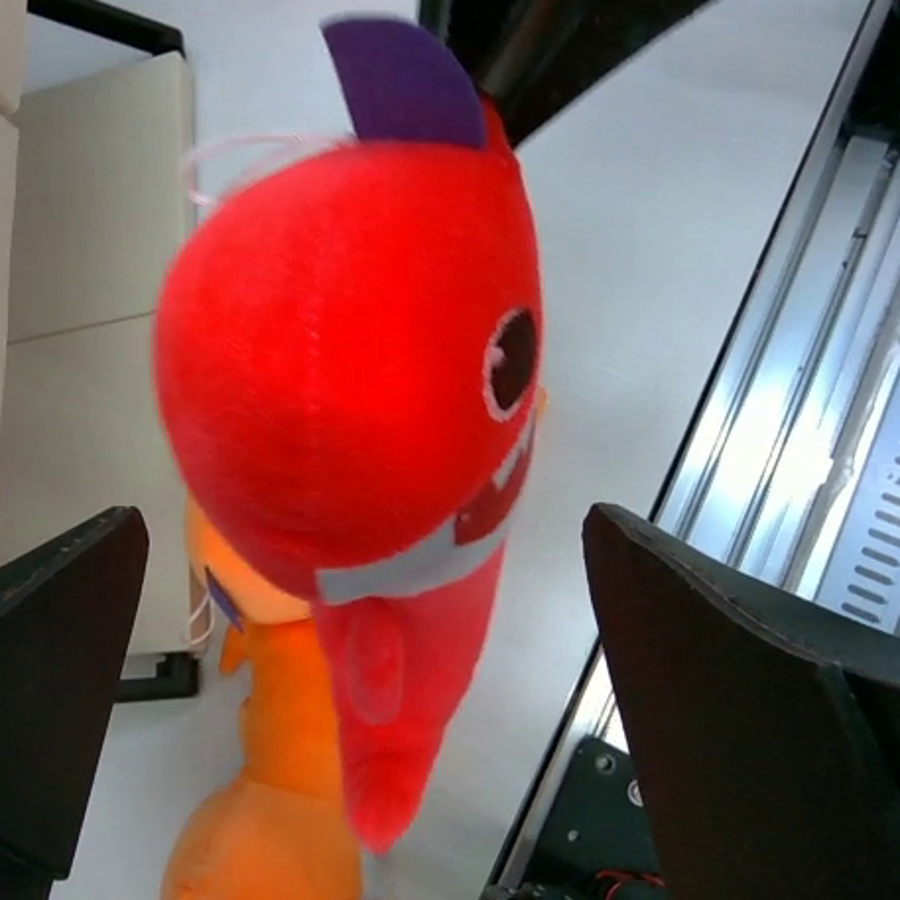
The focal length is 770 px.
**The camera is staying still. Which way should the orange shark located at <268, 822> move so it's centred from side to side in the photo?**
Right.

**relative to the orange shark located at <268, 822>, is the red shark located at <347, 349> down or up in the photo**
Up.

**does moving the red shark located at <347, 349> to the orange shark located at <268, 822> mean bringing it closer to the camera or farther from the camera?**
Farther.

